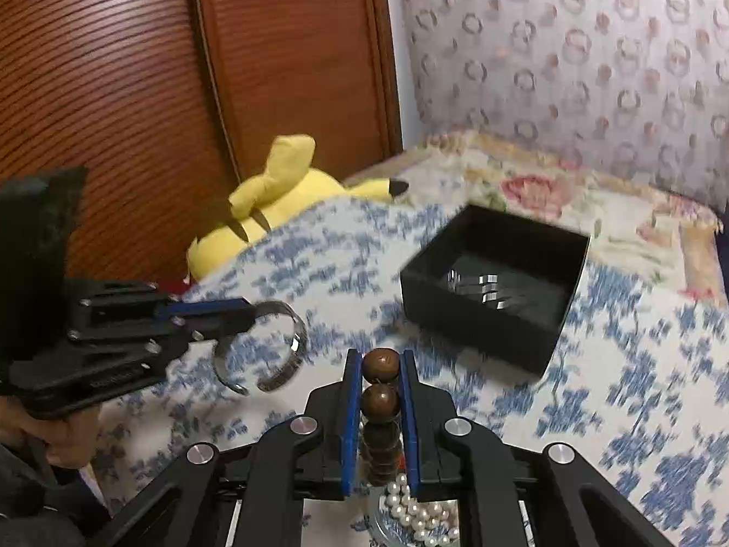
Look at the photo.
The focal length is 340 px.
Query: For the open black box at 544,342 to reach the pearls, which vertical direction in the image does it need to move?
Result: down
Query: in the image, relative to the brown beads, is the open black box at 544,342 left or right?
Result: right
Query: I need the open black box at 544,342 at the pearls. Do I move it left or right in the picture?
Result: left
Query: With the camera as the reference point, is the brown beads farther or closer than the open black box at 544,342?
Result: closer
